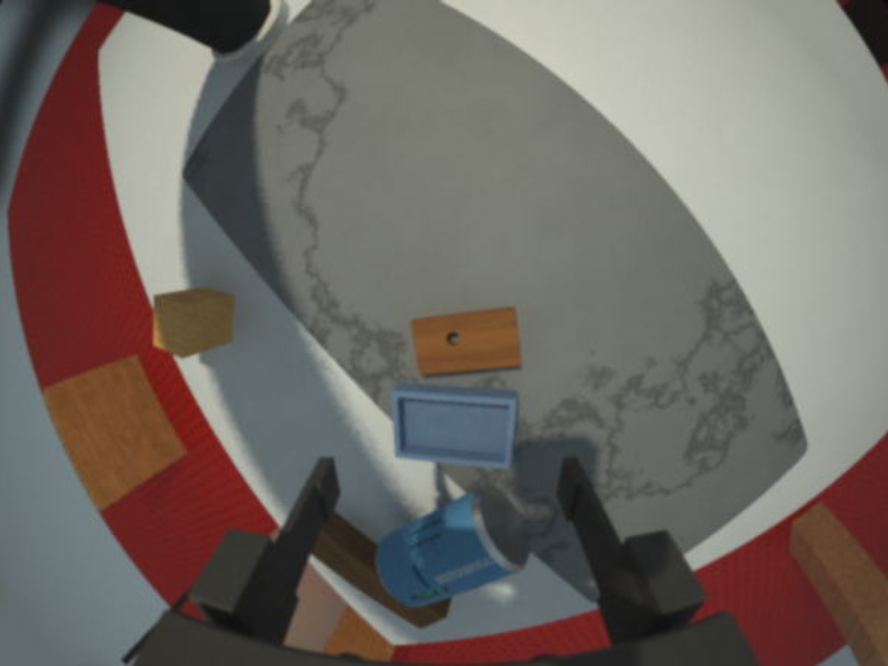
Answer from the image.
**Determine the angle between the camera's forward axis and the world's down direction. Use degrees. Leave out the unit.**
16

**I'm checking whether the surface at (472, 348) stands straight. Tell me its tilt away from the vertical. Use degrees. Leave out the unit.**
90

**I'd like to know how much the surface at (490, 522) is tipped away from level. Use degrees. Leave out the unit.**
89

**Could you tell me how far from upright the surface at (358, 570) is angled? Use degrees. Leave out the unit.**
89

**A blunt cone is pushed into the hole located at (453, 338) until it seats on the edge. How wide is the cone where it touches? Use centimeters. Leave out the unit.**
1.0

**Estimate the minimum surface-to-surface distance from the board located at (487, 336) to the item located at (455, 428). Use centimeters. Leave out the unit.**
1.0

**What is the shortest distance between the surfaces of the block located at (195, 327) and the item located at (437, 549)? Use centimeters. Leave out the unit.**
22.8

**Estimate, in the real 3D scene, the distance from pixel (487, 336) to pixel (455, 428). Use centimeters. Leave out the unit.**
7.6

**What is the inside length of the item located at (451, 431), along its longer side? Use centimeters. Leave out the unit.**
8.0

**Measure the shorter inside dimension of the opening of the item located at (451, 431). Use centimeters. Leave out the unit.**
4.6

